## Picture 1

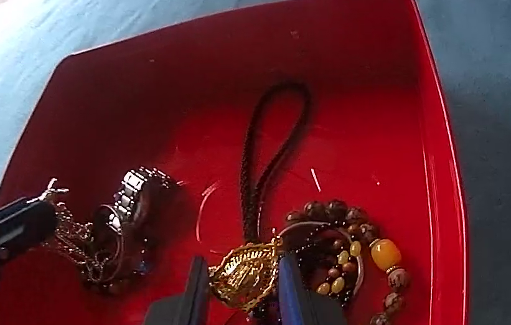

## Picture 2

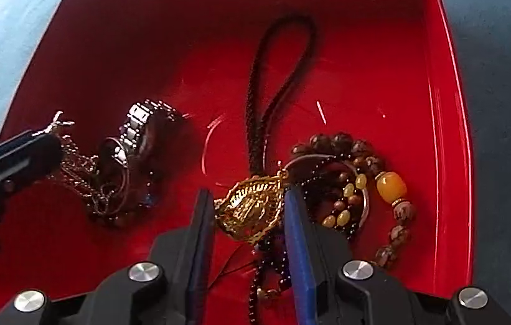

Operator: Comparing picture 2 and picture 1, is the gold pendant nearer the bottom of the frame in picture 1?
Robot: yes
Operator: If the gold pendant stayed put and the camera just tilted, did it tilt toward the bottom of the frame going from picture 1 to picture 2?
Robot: yes
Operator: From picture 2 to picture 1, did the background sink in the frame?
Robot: yes
